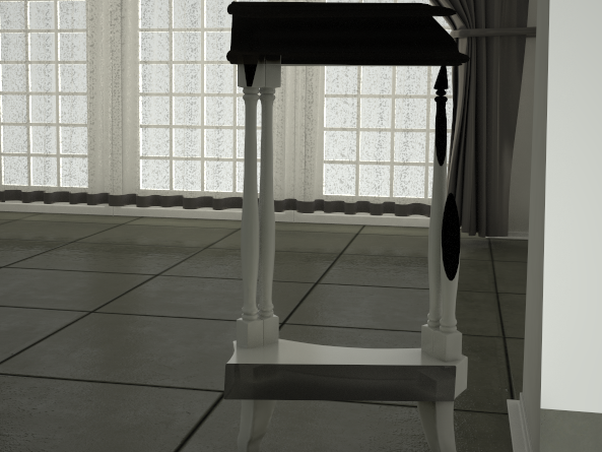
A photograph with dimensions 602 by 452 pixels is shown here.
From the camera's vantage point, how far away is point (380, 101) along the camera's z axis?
13.6 feet

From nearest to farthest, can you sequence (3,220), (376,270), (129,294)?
(129,294) → (376,270) → (3,220)

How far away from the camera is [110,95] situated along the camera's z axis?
4408 mm

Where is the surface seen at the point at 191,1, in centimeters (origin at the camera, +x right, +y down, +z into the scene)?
(-53, -108, 425)

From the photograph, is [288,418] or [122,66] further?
[122,66]

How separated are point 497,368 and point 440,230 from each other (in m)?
0.80

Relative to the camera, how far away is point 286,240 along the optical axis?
13.4ft

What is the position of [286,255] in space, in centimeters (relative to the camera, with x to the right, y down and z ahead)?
(-6, 12, 369)

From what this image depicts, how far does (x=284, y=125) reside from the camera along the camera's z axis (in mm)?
4269

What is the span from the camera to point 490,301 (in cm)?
291

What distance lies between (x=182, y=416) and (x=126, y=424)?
0.37 feet

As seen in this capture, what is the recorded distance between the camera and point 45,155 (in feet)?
14.7

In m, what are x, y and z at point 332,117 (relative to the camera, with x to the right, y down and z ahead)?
(0.15, -0.51, 4.23)

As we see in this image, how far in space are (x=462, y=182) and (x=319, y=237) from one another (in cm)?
72

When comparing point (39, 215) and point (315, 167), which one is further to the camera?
point (39, 215)

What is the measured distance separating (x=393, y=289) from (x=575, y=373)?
3.94 ft

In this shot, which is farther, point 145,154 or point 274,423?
point 145,154

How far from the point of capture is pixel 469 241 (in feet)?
13.6

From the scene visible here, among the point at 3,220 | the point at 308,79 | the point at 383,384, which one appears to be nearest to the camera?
the point at 383,384

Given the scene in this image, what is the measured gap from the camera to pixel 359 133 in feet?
13.8

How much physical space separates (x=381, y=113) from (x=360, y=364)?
110 inches

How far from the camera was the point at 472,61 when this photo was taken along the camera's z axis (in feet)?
12.6

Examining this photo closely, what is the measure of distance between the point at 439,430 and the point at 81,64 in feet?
11.3
